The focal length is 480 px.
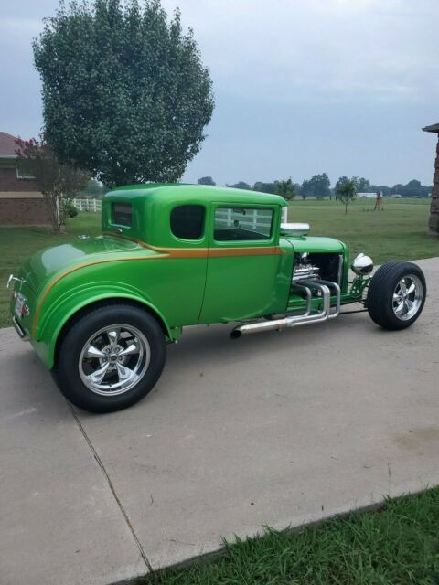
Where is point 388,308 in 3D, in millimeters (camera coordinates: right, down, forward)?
(1853, 176, 5227)

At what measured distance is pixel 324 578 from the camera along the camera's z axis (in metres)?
2.04

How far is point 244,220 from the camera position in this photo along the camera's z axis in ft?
14.3

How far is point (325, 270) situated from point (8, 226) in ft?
64.5

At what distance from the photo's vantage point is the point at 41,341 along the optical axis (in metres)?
3.38

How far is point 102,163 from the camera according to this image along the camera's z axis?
56.8ft

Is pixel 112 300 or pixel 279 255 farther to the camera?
pixel 279 255

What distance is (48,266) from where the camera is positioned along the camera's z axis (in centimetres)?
378

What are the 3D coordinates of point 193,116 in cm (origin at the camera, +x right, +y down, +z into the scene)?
(-103, -694, 1875)

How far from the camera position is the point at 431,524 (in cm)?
232

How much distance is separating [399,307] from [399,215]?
30051 mm

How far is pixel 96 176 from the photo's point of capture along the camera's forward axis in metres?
18.7

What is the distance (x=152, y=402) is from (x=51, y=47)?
55.9 feet

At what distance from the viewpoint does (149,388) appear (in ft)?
12.1

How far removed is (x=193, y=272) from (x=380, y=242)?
12.5 metres

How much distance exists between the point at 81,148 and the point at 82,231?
15.6ft

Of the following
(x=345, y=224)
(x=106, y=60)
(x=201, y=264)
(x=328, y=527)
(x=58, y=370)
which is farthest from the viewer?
(x=345, y=224)

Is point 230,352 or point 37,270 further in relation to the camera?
point 230,352

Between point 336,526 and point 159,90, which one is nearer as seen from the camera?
point 336,526

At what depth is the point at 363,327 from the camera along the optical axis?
18.2 ft

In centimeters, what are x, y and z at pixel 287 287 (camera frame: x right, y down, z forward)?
(67, -5, 471)

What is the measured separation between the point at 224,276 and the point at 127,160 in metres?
14.1

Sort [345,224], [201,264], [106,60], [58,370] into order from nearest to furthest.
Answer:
[58,370] → [201,264] → [106,60] → [345,224]
